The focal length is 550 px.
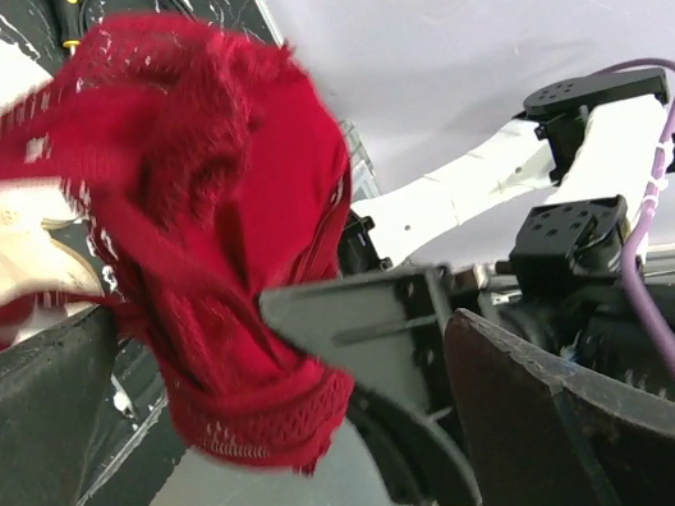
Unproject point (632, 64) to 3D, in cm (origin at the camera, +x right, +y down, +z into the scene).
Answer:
(31.5, -20.3, 61.7)

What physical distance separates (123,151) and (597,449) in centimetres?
12.3

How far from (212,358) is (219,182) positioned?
2.00 inches

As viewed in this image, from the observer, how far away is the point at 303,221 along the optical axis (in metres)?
0.211

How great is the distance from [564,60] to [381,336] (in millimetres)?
542

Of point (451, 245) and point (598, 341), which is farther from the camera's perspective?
point (451, 245)

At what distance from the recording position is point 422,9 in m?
0.671

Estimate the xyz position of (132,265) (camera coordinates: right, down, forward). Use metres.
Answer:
(-0.055, 0.003, 0.143)

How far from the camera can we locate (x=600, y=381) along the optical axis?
97 mm

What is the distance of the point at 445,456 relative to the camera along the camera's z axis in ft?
0.734

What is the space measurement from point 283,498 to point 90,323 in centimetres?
54.1

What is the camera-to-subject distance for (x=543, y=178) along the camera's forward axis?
54.6cm

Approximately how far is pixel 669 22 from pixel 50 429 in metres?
0.677

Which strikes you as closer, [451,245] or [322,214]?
[322,214]

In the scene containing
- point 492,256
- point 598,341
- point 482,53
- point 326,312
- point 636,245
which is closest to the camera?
point 326,312

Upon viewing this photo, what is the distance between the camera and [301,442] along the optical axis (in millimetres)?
175

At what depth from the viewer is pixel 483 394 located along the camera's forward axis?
0.121 meters

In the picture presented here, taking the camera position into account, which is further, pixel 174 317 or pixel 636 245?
pixel 636 245

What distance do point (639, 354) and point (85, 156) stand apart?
0.246 meters

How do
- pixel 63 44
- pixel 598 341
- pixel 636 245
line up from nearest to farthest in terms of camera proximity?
pixel 598 341
pixel 636 245
pixel 63 44

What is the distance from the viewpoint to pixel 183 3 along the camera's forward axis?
1.891ft

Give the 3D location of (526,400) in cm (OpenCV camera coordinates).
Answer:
(3.3, 2.6, 10.1)

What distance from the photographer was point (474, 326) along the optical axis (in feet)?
0.424
